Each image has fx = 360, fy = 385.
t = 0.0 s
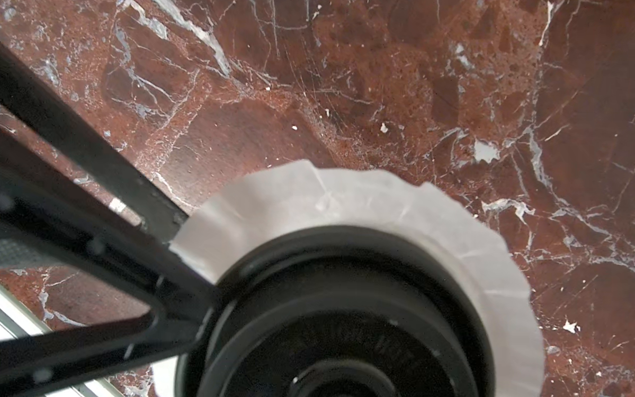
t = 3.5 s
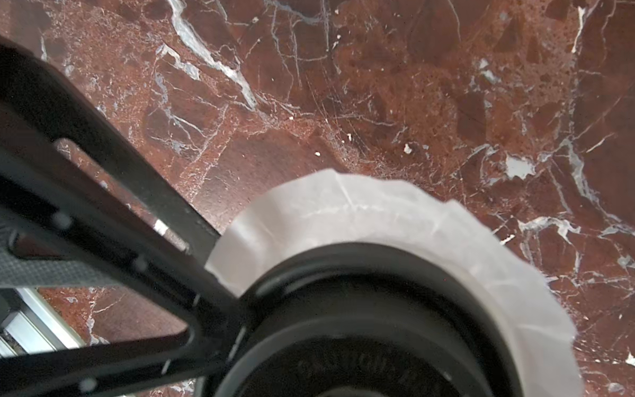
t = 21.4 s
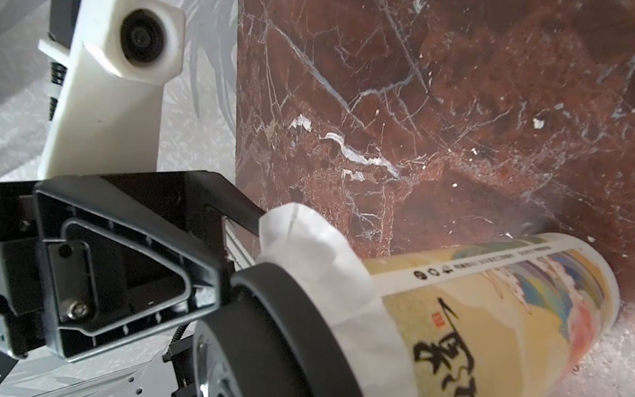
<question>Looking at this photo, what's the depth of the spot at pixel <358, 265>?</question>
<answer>3.5 inches</answer>
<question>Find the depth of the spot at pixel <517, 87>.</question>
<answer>8.0 inches</answer>
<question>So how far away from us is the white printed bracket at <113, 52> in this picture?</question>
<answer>6.0 inches</answer>
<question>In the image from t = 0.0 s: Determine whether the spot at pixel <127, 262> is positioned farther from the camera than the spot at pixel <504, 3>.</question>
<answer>no</answer>
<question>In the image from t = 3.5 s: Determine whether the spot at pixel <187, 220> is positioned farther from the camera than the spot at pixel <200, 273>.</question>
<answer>yes</answer>
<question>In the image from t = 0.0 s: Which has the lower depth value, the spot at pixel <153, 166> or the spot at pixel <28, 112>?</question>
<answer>the spot at pixel <28, 112></answer>
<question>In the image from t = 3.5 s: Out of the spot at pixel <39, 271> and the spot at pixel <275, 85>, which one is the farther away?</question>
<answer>the spot at pixel <275, 85></answer>
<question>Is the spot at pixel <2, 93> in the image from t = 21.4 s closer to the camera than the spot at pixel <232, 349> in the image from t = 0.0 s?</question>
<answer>no</answer>
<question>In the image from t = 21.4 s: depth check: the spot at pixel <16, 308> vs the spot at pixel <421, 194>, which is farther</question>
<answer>the spot at pixel <421, 194></answer>
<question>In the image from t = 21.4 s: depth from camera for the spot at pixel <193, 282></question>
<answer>4.7 inches</answer>
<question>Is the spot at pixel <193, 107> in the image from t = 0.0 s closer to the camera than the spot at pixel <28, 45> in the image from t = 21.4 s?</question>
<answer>yes</answer>
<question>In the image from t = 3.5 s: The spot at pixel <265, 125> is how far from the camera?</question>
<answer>10.6 inches</answer>
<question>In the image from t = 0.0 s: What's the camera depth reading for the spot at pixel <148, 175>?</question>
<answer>10.7 inches</answer>
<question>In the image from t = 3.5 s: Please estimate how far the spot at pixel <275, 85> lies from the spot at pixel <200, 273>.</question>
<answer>8.2 inches</answer>
